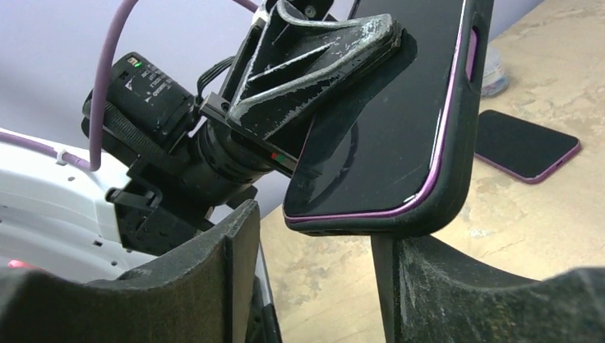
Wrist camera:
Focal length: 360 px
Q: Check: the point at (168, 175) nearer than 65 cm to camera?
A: Yes
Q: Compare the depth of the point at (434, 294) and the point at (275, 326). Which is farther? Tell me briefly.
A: The point at (275, 326) is further away.
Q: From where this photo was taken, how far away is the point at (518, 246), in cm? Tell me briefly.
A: Roughly 32.0 cm from the viewpoint.
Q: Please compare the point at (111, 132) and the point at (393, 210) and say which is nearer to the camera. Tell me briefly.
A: Going with the point at (393, 210).
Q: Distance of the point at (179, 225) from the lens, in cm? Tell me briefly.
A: The camera is 27.2 cm from the point at (179, 225).
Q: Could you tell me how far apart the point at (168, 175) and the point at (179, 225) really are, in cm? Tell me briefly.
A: Looks like 3.9 cm.
